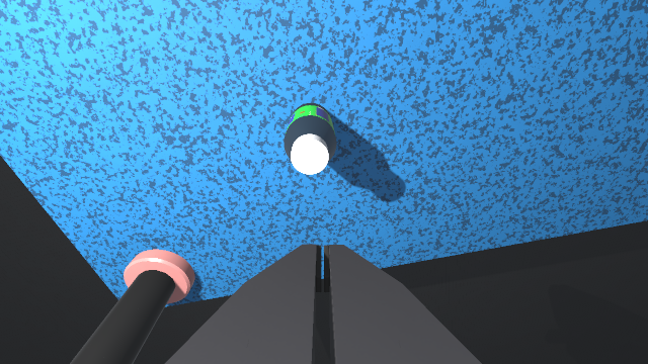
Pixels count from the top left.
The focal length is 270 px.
Give an estimate of the distance between the bottle at (310, 139) and the spot at pixel (193, 81). (Unit: metres) Answer: 0.163
Guess how far the bottle at (310, 139) is from the lens. (Unit: metres) Answer: 0.203
How far does the camera sit from the spot at pixel (420, 172)? (Unit: metres) Answer: 0.334
